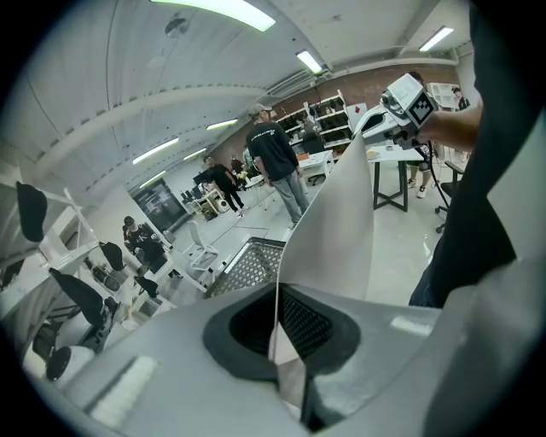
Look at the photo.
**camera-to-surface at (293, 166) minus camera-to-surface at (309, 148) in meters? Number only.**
-1.16

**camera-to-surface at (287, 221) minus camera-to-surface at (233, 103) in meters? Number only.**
-0.47

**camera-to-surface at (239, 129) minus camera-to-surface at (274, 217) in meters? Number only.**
1.55

